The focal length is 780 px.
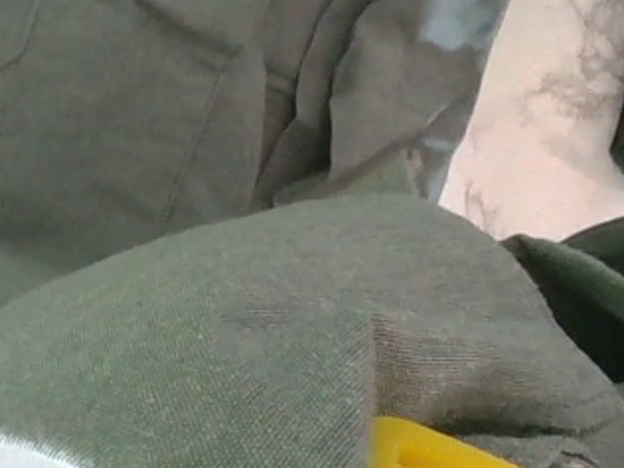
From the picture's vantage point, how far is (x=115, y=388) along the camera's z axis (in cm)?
8.4

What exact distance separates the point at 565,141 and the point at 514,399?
1.166ft

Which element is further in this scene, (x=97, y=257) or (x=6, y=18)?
(x=97, y=257)

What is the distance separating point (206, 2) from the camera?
0.251 meters

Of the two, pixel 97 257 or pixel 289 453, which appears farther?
pixel 97 257

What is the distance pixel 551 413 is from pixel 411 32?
0.774 feet

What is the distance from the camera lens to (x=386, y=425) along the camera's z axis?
8.7 centimetres

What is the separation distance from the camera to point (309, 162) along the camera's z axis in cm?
31.5

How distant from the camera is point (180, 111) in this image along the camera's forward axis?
0.873 feet

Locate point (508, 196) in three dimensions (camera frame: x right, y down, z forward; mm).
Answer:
(106, -20, 413)

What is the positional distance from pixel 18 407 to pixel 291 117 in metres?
0.234

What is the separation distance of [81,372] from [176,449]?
0.018 m

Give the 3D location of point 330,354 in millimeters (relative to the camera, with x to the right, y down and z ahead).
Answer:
(2, 13, 85)

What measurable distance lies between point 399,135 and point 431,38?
44mm

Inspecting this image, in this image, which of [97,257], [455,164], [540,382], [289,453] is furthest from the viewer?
[455,164]

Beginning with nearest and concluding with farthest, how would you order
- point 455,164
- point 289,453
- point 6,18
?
point 289,453, point 6,18, point 455,164

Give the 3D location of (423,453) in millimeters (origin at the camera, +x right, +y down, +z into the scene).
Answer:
(12, 23, 81)

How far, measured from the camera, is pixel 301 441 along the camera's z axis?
7.5 cm

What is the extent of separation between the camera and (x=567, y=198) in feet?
1.478

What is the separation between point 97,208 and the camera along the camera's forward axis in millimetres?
258

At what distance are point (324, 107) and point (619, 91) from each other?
0.242 metres

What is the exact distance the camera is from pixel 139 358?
8.6 cm
